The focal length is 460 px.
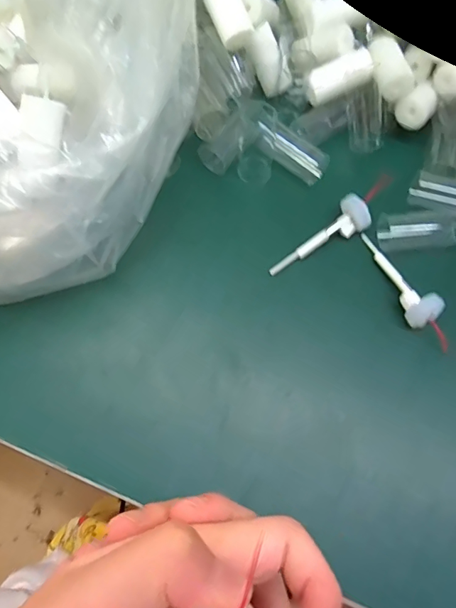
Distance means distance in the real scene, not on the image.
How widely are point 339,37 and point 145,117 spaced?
0.15m

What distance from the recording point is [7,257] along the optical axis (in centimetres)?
22.3

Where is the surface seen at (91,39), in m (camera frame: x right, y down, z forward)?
(-0.066, -0.128, 0.220)

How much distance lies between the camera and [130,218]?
0.26 m

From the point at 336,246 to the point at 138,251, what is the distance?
11.8 cm

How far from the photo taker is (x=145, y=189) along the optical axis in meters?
0.25

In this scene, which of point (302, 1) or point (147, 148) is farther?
point (302, 1)

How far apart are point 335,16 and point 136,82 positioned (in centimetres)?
16.2

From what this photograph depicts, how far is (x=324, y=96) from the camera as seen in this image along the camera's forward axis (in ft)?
0.94

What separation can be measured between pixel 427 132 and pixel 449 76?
3.3cm

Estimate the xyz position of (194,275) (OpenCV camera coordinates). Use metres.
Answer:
(-0.020, -0.017, 0.270)

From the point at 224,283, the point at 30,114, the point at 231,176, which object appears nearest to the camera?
the point at 30,114

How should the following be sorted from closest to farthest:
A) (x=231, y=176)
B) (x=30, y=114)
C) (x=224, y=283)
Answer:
(x=30, y=114), (x=224, y=283), (x=231, y=176)

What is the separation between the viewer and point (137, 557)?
12.3cm

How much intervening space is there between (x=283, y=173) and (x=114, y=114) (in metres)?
0.12

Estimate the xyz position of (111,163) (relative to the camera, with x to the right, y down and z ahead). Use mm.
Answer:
(-58, -70, 227)

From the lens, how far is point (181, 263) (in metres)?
0.27

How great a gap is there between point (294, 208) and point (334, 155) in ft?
0.16

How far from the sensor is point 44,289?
260 mm

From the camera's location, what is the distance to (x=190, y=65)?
0.24m

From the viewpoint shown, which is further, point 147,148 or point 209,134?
point 209,134

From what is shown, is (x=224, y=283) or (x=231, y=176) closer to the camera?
(x=224, y=283)

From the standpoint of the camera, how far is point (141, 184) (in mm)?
247
